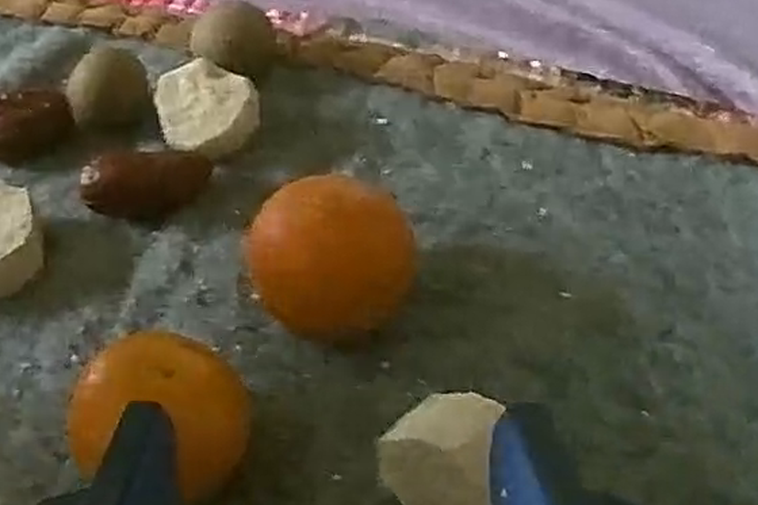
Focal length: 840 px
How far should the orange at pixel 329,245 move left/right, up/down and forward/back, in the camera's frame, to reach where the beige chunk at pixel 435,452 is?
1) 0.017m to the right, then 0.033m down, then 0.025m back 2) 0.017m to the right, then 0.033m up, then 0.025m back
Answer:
1
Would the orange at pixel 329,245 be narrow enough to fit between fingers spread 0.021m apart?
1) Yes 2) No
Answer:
2
